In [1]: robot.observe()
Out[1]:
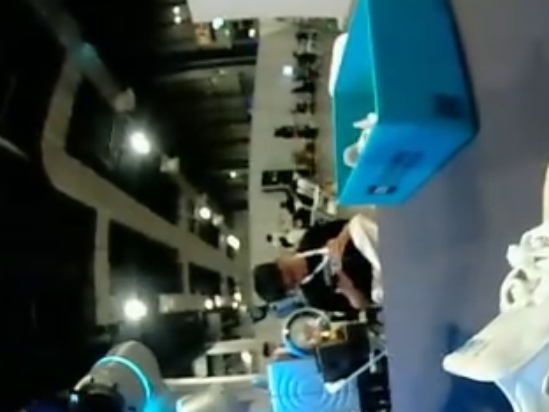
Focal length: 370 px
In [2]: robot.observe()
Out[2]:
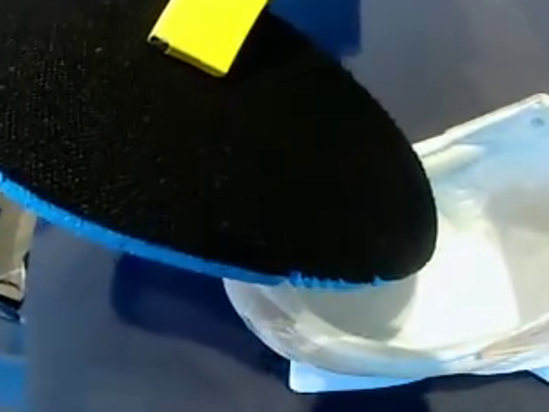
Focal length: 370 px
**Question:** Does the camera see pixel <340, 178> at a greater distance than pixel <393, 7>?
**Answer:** No

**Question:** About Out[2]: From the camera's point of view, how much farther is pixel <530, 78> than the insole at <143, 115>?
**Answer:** About 0.18 meters

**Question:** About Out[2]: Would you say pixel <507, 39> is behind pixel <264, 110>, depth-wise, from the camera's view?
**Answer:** Yes

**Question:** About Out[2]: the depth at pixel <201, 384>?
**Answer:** About 0.20 meters

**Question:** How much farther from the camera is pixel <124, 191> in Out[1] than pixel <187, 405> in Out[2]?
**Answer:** 7.03 meters

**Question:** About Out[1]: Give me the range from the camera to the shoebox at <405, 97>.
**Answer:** About 0.46 meters

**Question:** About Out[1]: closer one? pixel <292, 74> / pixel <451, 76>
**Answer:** Pixel <451, 76>

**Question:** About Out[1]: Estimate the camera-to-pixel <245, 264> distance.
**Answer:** About 7.62 meters

